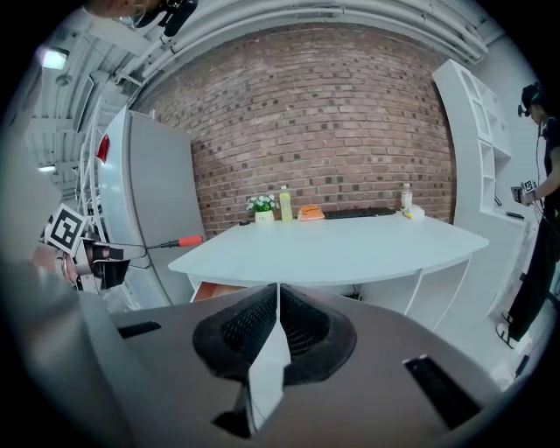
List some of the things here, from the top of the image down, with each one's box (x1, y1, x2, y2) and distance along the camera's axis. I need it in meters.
- green bottle: [279, 186, 292, 222], 0.784 m
- orange cloth: [298, 206, 325, 221], 0.772 m
- black keyboard: [323, 207, 396, 220], 0.703 m
- white flower pot: [255, 210, 275, 224], 0.829 m

